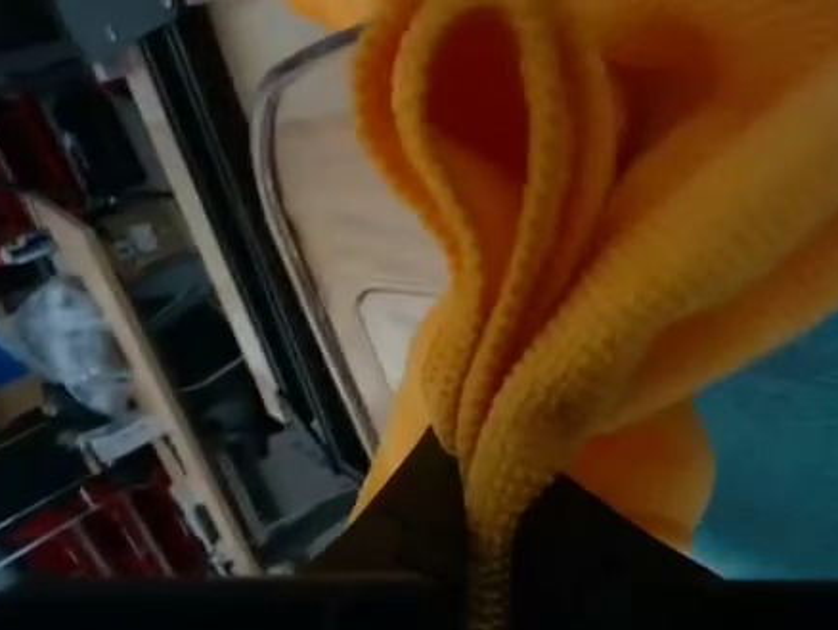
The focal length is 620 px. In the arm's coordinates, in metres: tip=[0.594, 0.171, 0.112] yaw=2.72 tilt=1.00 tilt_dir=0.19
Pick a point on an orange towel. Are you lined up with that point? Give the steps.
Orange towel: pixel (479, 477)
Spot straight below the gripper: (771, 243)
Error right in the picture ≈ 0.011 m, ignoring height (the point only appears left of the landing spot because of the viewpoint)
Error up in the picture ≈ 0.021 m, ignoring height (the point only appears below the landing spot because of the viewpoint)
Picture right, in the arm's axes = (cos(yaw), sin(yaw)) = (cos(2.72), sin(2.72)) = (-0.912, 0.409)
Picture up, in the arm's axes = (-sin(yaw), cos(yaw)) = (-0.409, -0.912)
Move = error right × picture right + error up × picture up = 0.011 × (-0.912, 0.409) + 0.021 × (-0.409, -0.912) = (-0.019, -0.015) m
Target = tip + move = (0.594, 0.171) + (-0.019, -0.015) = (0.575, 0.156) m
Distance to move = √((-0.019)² + (-0.015)²) = 0.024 m
Lined up (within 0.02 m)? 0.024 ≥ 0.02, so no
